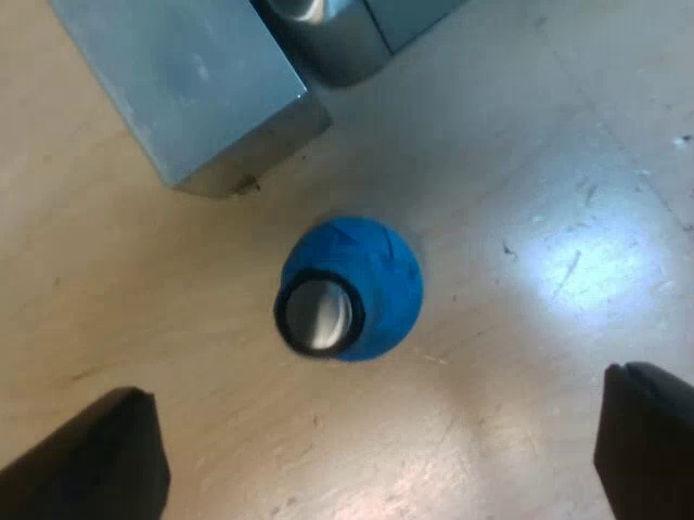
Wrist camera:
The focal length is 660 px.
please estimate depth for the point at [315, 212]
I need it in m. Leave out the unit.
0.238

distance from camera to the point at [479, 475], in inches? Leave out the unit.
9.3

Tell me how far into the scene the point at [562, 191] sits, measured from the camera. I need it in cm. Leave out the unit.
22.8

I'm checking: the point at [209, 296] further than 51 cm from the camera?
no

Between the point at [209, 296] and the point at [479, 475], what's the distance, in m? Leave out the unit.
0.117

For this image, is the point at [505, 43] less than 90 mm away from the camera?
no

